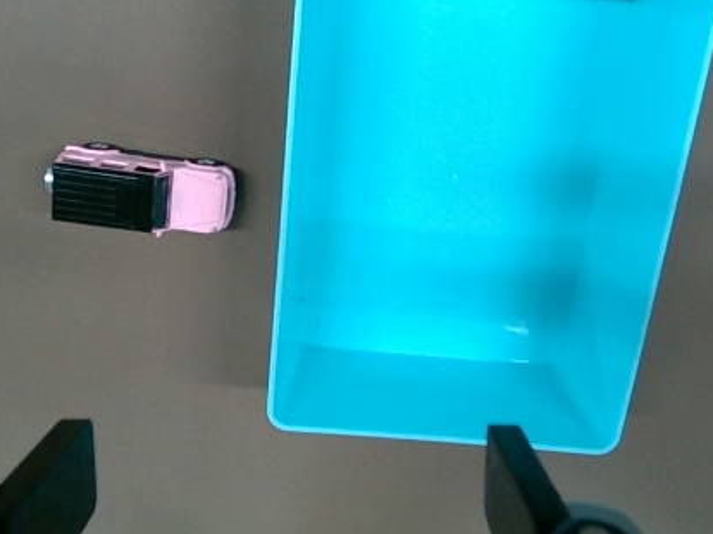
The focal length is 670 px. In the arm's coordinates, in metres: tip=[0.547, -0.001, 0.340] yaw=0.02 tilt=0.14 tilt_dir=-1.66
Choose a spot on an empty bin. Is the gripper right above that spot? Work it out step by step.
Empty bin: at (319, 209)
Going straight down, the gripper lands at: (327, 159)
Gap right in the image ~ -0.007 m
Gap up in the image ~ -0.038 m
Image right, in the arm's axes = (cos(yaw), sin(yaw)) = (cos(0.02), sin(0.02)) = (1.000, 0.020)
Image up, in the arm's axes = (-sin(yaw), cos(yaw)) = (-0.020, 1.000)
Move = gap right * image right + gap up * image up = -0.007 * (1.000, 0.020) + (-0.038) * (-0.020, 1.000) = (-0.006, -0.038) m
Target = tip + move = (0.547, -0.001) + (-0.006, -0.038) = (0.541, -0.039) m
Length of the move = sqrt((-0.006)**2 + (-0.038)**2) = 0.038 m
Lined up (within 0.02 m)? 0.038 >= 0.02, so no
